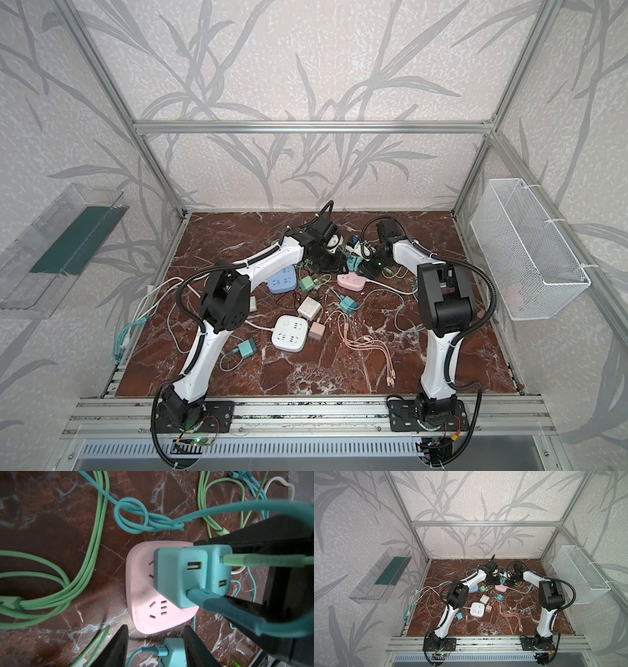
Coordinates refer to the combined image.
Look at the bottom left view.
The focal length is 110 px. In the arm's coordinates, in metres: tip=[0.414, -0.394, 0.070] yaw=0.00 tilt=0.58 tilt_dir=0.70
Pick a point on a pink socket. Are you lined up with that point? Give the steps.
Pink socket: at (143, 593)
Spot straight below the gripper: (144, 617)
Error right in the picture ≈ -0.002 m
Error up in the picture ≈ 0.025 m
Picture right, in the arm's axes = (cos(yaw), sin(yaw)) = (cos(0.00), sin(0.00)) = (1.000, 0.000)
Picture up, in the arm's axes = (-sin(yaw), cos(yaw)) = (0.000, 1.000)
Move = error right * picture right + error up * picture up = -0.002 * (1.000, 0.000) + 0.025 * (0.000, 1.000) = (-0.002, 0.025) m
Goal = tip + move = (0.414, -0.394) + (-0.002, 0.025) = (0.412, -0.369) m
Distance to move = sqrt((-0.002)^2 + 0.025^2) = 0.025 m
Lined up (within 0.02 m)? 0.025 >= 0.02, so no
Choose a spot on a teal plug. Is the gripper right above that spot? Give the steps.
Teal plug: at (179, 576)
Spot straight below the gripper: (144, 617)
Error right in the picture ≈ 0.008 m
Error up in the picture ≈ 0.048 m
Picture right, in the arm's axes = (cos(yaw), sin(yaw)) = (cos(0.00), sin(0.00)) = (1.000, 0.000)
Picture up, in the arm's axes = (-sin(yaw), cos(yaw)) = (0.000, 1.000)
Move = error right * picture right + error up * picture up = 0.008 * (1.000, 0.000) + 0.048 * (0.000, 1.000) = (0.008, 0.048) m
Goal = tip + move = (0.414, -0.394) + (0.008, 0.048) = (0.422, -0.346) m
Distance to move = sqrt(0.008^2 + 0.048^2) = 0.049 m
Lined up (within 0.02 m)? 0.049 >= 0.02, so no
